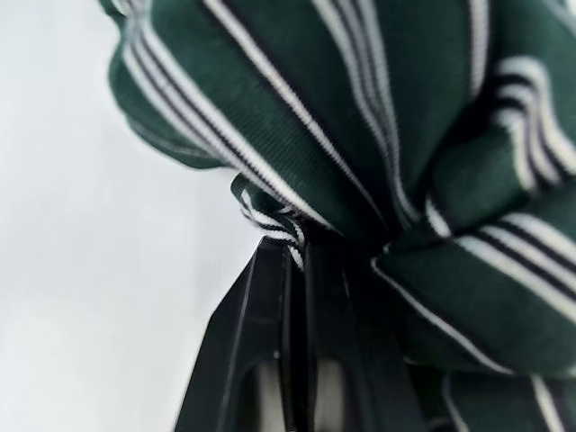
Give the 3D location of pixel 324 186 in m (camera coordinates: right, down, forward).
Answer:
(0.008, -0.010, 0.065)

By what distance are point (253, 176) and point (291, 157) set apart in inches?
0.41

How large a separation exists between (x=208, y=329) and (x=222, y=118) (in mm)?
45

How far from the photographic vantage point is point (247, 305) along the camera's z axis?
0.192ft

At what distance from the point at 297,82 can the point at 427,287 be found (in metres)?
0.05

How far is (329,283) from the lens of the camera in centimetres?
6.0

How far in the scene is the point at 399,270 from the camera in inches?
2.42

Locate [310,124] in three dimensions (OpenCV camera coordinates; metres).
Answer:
(0.004, -0.023, 0.059)

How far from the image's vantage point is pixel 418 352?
0.06 m

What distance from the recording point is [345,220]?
0.226 ft

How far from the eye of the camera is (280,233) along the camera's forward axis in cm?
7.3

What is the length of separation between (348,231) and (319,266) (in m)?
0.01

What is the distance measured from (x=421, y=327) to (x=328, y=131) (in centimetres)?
4.8

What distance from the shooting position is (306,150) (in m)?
0.06

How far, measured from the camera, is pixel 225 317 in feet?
0.19

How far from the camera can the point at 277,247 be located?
6.9 cm

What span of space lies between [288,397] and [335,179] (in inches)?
1.91

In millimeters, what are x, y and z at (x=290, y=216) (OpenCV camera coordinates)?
(0, -4, 75)
